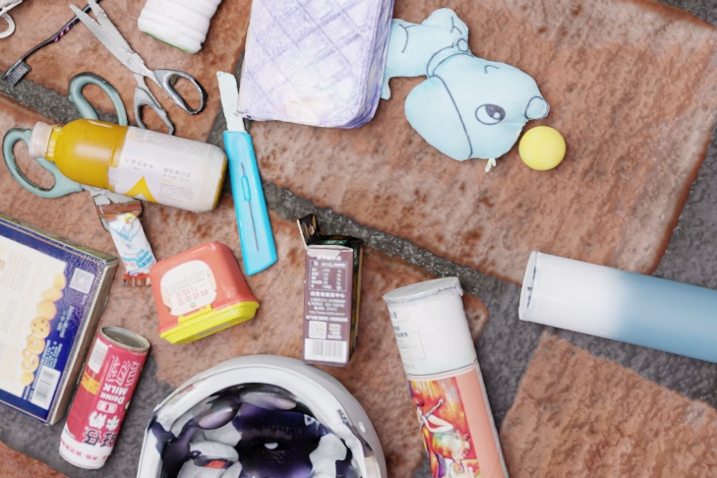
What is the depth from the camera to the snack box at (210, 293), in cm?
87.3
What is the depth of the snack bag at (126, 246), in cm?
89.5
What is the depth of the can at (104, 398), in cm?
90.7
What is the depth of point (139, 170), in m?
0.844
